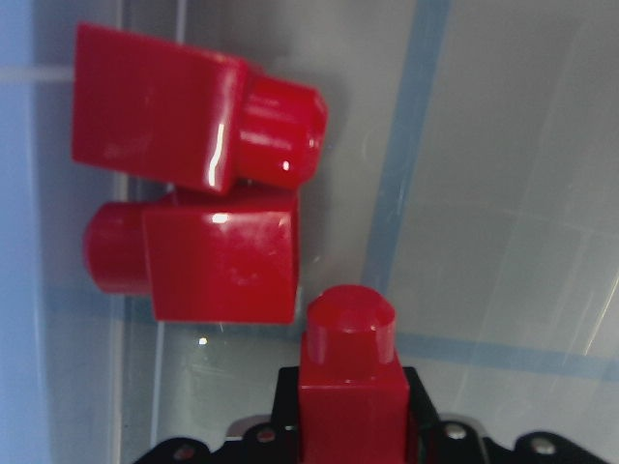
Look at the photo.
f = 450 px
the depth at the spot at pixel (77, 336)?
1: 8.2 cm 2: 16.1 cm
2
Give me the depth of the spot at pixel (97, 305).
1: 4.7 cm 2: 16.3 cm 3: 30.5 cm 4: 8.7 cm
2
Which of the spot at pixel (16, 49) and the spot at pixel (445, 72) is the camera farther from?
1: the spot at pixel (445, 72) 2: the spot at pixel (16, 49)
1
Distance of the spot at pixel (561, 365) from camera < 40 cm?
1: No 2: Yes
2
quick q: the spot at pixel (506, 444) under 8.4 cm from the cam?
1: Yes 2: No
2
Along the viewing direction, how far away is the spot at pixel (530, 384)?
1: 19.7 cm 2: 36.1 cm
1
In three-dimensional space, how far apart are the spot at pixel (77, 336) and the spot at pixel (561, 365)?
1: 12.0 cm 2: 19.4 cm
2
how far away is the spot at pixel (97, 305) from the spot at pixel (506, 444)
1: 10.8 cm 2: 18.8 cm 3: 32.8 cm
2
